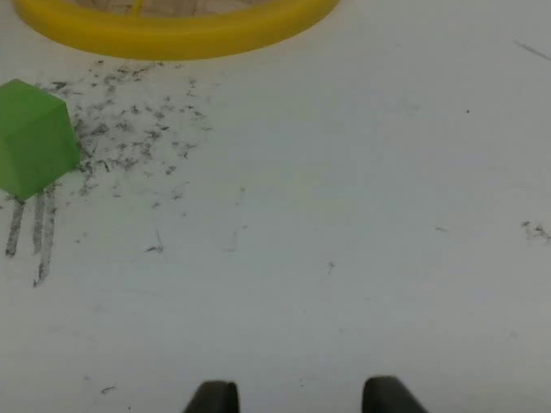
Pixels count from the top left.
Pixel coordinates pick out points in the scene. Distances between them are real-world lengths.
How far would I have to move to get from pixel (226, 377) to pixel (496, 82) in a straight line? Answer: Roughly 242 mm.
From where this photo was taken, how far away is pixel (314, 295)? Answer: Depth: 285 mm.
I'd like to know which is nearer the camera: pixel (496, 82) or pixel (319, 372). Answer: That would be pixel (319, 372).
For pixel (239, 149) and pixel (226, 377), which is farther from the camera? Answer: Pixel (239, 149) is further.
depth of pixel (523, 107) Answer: That's 388 mm.
